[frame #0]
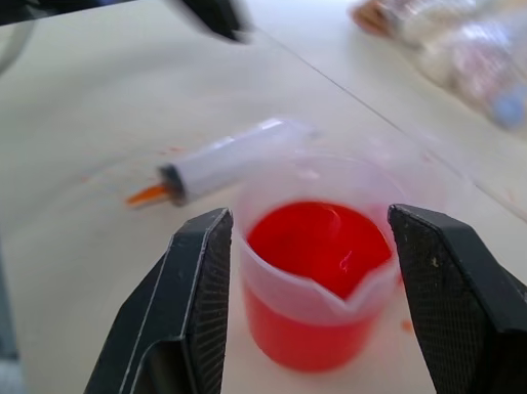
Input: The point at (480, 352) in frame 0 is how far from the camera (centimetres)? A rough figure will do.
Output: 6 cm
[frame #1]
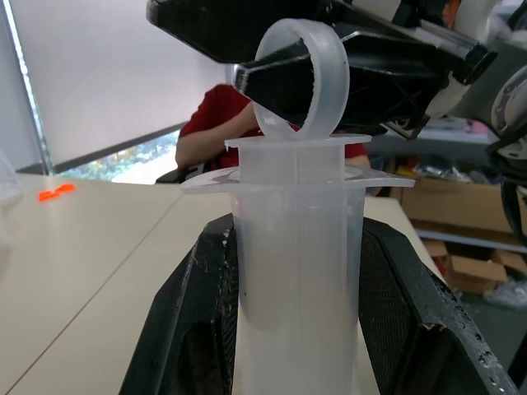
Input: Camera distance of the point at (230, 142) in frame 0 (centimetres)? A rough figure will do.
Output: 38 cm
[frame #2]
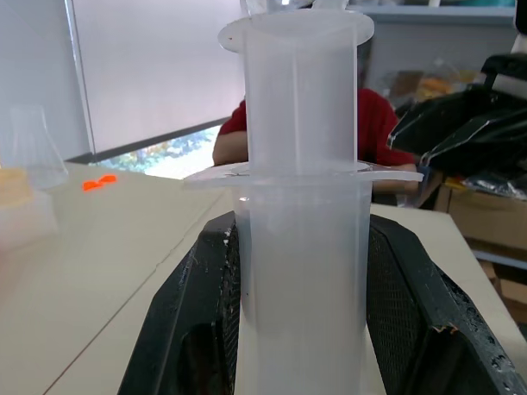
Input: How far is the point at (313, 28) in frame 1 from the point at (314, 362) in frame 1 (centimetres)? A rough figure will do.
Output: 9 cm
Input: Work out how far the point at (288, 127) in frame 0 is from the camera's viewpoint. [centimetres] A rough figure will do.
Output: 42 cm
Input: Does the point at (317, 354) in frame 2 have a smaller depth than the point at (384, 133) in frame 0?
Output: yep
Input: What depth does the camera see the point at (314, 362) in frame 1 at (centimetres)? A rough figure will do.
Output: 9 cm
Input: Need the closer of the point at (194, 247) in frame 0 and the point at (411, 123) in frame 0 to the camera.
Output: the point at (194, 247) in frame 0
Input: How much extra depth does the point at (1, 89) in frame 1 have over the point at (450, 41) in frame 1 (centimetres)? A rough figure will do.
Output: 65 cm
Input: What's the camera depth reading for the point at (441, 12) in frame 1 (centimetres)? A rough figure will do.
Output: 10 cm
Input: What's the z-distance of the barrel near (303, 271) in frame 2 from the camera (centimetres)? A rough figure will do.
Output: 8 cm
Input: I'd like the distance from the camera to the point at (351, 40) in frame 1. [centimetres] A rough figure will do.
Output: 8 cm
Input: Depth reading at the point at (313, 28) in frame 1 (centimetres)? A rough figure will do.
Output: 7 cm
